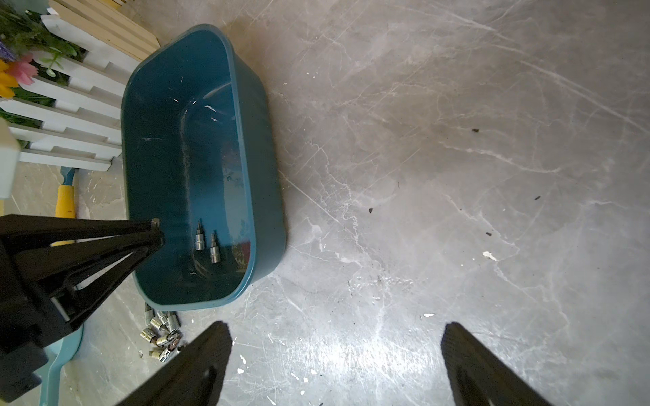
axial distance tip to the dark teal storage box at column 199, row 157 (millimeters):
229
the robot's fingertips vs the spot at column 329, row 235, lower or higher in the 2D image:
lower
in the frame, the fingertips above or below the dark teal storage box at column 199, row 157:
below
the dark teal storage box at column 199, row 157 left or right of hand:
left
